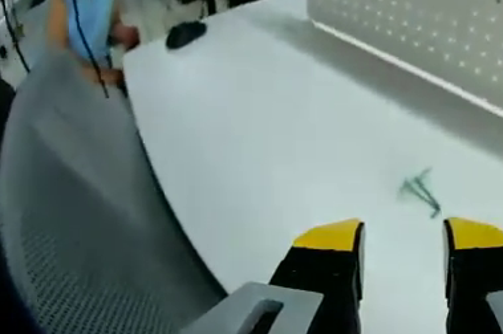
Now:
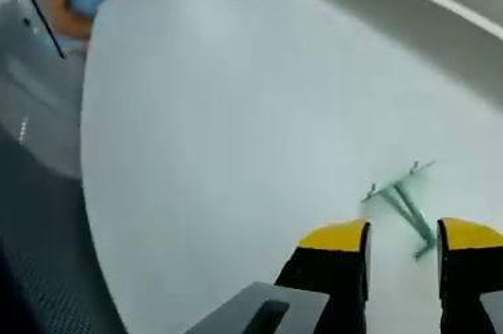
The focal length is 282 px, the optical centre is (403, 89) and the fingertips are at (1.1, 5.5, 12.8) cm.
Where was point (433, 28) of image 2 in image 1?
[424, 96]
